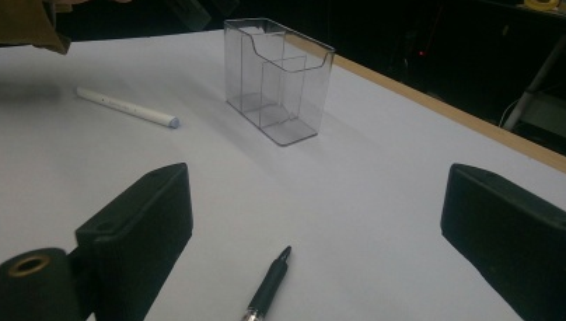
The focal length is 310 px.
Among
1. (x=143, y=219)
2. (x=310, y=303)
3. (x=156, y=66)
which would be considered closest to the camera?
(x=143, y=219)

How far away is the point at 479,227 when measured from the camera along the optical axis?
7.9 centimetres

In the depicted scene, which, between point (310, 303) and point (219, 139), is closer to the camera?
point (310, 303)

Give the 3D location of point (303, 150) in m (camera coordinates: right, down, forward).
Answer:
(0.023, -0.011, 0.336)

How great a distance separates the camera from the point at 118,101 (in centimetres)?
35.4

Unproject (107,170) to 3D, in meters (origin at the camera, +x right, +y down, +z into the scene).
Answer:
(-0.160, 0.009, 0.276)

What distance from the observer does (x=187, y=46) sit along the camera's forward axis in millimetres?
555

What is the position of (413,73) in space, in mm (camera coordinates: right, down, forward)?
(879, -583, 2026)

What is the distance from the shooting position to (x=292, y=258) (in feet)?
0.735

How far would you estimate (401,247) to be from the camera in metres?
0.244

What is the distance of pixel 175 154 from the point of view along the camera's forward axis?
0.306m

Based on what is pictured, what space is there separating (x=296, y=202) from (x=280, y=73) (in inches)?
4.82

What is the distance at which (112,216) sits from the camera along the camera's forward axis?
0.061 meters

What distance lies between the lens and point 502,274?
0.072 m

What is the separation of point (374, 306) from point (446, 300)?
53 mm

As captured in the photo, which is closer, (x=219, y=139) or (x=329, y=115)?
(x=219, y=139)

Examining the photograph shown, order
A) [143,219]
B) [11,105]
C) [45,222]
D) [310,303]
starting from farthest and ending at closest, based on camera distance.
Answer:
[11,105]
[45,222]
[310,303]
[143,219]

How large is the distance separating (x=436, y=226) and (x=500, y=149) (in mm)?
202

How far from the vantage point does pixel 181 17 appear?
0.297 metres

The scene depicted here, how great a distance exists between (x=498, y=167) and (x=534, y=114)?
4.852 feet

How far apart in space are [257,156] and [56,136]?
203mm

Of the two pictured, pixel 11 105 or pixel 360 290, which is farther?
pixel 11 105

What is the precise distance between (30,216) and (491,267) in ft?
0.936
